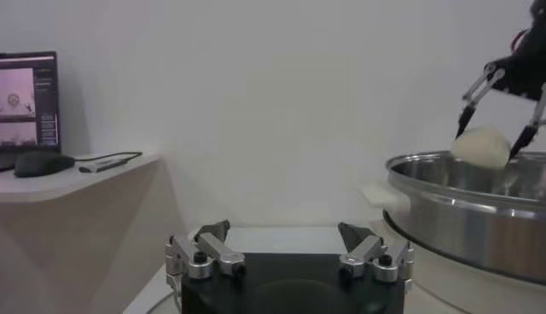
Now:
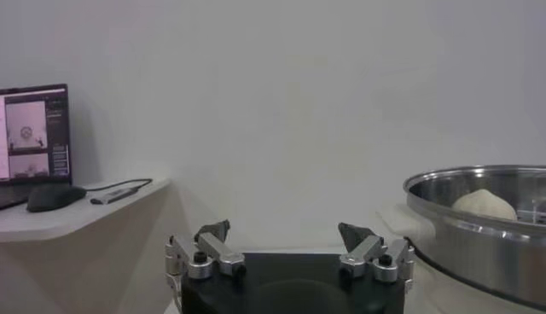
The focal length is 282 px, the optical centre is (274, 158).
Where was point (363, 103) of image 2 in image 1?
[355, 86]
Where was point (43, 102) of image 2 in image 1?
[31, 70]
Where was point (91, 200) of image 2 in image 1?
[80, 169]
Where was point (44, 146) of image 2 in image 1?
[32, 114]
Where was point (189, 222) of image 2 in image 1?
[178, 195]
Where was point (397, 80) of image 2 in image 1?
[390, 65]
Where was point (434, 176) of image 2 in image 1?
[416, 158]
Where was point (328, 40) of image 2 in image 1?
[323, 20]
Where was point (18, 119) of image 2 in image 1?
[5, 85]
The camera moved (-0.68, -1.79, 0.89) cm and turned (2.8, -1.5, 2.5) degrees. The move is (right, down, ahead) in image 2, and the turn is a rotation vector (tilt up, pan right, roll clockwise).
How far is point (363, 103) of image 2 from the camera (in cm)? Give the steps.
Same point in image 1: (355, 86)
Lens distortion: small
With the camera's turn undone = (355, 86) rotated by (-2.8, 1.5, -2.5) degrees = (359, 96)
Parallax in y = 96 - 103 = -7 px, too small to triangulate
Estimated depth ≈ 65.0 cm
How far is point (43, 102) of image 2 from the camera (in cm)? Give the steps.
Same point in image 1: (31, 70)
Lens distortion: small
With the camera's turn undone = (31, 70) rotated by (-2.8, 1.5, -2.5) degrees = (43, 97)
Parallax in y = 97 - 102 = -5 px, too small to triangulate
Estimated depth ≈ 68.8 cm
